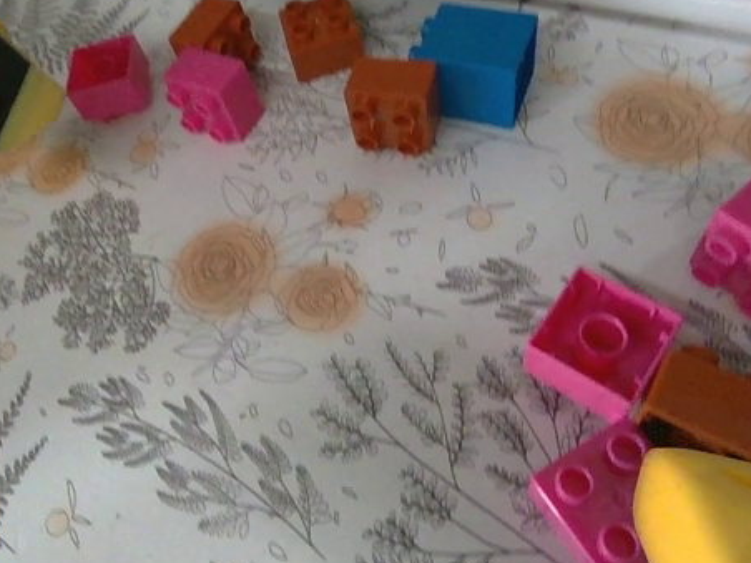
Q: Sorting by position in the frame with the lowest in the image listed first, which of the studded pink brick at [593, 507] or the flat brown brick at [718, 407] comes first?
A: The studded pink brick
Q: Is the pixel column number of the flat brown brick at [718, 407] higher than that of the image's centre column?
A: Yes
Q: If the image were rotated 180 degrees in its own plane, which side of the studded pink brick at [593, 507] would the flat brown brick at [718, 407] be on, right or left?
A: Left
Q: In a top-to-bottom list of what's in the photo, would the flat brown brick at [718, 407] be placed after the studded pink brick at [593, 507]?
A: No
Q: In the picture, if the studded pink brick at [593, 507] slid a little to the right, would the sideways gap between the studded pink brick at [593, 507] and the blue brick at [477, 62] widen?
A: Yes
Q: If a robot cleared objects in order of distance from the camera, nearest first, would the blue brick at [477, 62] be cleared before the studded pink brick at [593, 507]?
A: No
